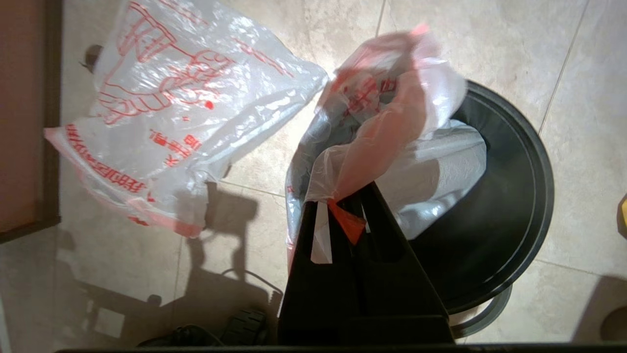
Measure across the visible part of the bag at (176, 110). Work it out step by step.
Real size ≈ 29.5 cm
Endpoints: (100, 55), (241, 156)
Size in pixels = √((241 − 100)² + (156 − 55)²) = 173 px
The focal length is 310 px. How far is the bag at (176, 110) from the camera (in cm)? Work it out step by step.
Depth = focal length × real size ÷ size in pixels = 310 × 29.5 ÷ 173 = 52.9 cm
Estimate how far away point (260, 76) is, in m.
0.560
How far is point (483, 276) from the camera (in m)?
0.332
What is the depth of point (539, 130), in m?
0.518
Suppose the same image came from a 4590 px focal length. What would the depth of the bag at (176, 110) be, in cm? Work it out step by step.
Depth = focal length × real size ÷ size in pixels = 4590 × 29.5 ÷ 173 = 782.7 cm
